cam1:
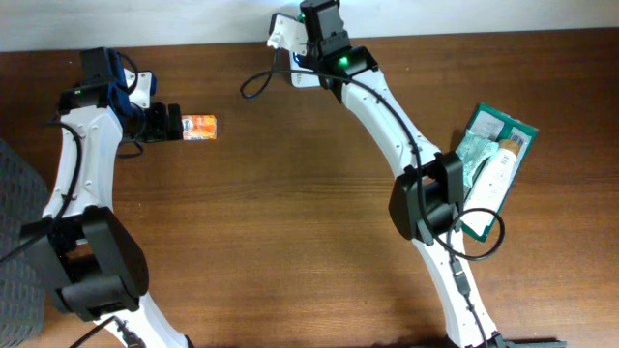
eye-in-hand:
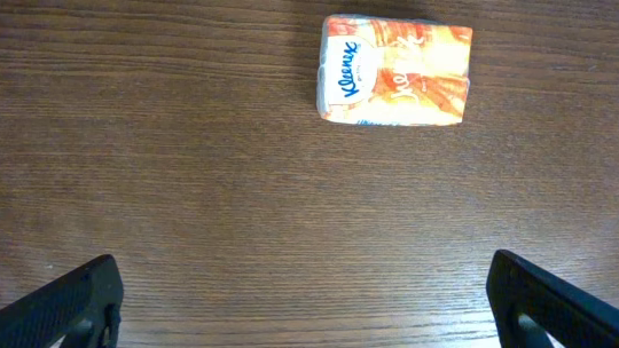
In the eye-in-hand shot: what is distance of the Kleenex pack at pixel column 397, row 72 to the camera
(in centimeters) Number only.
18.8
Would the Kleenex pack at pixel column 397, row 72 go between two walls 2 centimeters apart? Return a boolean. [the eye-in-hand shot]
False
